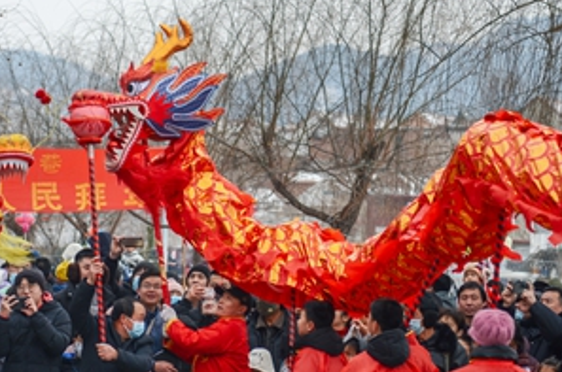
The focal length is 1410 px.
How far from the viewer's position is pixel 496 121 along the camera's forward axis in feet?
21.6

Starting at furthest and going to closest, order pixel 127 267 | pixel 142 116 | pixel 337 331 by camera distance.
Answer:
pixel 127 267 → pixel 337 331 → pixel 142 116

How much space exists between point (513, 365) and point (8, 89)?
23118 mm

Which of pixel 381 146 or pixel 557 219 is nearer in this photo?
pixel 557 219

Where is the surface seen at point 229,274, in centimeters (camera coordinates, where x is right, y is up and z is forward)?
(-29, -51, 805)

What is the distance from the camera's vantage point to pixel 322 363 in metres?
9.36

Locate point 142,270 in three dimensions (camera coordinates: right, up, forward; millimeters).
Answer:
(-1043, -645, 10612)

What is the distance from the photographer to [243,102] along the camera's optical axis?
18300mm

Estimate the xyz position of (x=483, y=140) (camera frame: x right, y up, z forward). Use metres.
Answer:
(0.91, 0.21, 6.52)

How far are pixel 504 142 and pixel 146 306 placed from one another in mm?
4291

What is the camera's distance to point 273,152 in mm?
17705

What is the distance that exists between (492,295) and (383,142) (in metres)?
9.17

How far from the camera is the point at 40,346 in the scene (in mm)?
9522

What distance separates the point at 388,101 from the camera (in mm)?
16628

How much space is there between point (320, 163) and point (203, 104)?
392 inches

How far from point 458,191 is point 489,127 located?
0.45 m

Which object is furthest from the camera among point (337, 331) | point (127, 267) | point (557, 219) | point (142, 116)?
point (127, 267)

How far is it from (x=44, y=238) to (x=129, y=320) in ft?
87.8

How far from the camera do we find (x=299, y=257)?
7.84 meters

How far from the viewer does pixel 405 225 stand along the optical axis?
7.19m

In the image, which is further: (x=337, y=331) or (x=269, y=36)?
(x=269, y=36)

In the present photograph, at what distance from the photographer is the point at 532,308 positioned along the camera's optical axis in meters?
9.44

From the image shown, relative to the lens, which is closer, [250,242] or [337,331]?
[250,242]
